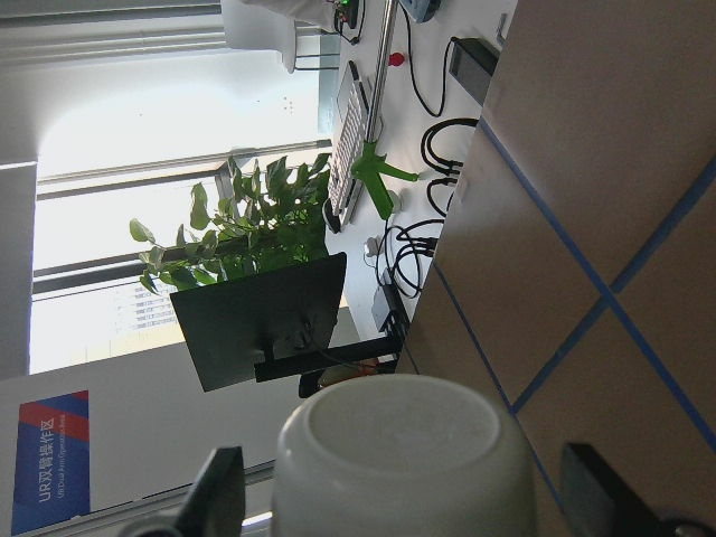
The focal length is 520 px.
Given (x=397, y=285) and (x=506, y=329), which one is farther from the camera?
(x=397, y=285)

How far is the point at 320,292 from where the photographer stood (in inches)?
40.05

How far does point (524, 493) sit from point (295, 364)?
3.326 ft

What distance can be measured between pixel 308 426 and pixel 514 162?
45.0 cm

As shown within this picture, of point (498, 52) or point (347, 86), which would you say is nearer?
point (498, 52)

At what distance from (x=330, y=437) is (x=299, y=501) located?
14mm

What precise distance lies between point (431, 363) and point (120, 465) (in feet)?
6.294

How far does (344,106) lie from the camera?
1.213 m

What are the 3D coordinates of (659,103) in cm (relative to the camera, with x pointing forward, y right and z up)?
(34.3, 19.8, 10.9)

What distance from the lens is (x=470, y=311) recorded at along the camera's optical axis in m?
0.662

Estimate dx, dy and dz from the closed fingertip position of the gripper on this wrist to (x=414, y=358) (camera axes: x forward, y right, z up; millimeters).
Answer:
(737, 82, -98)

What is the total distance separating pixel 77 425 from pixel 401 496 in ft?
8.610

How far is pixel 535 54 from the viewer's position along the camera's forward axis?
0.449m

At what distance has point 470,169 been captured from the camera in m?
0.591

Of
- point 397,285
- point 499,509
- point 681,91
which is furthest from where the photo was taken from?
point 397,285

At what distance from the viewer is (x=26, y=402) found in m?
2.351

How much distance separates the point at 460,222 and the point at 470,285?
80mm

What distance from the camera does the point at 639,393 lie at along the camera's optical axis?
1.353ft

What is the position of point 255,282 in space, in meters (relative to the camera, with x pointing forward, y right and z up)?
(0.913, -0.184, -0.024)

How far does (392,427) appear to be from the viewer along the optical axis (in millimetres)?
115

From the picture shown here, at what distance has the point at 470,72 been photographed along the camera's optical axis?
0.637 meters

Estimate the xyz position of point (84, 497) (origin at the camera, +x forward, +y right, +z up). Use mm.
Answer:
(2116, -1127, -935)

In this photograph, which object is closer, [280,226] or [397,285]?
[397,285]

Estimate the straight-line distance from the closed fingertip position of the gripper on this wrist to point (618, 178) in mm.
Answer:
319

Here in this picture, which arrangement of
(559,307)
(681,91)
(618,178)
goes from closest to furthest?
(681,91) < (618,178) < (559,307)

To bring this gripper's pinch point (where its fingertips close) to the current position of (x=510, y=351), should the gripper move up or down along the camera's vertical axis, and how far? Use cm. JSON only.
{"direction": "down", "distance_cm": 3.6}

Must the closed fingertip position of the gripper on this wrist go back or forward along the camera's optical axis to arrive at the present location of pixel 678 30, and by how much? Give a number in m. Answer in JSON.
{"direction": "forward", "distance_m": 0.160}
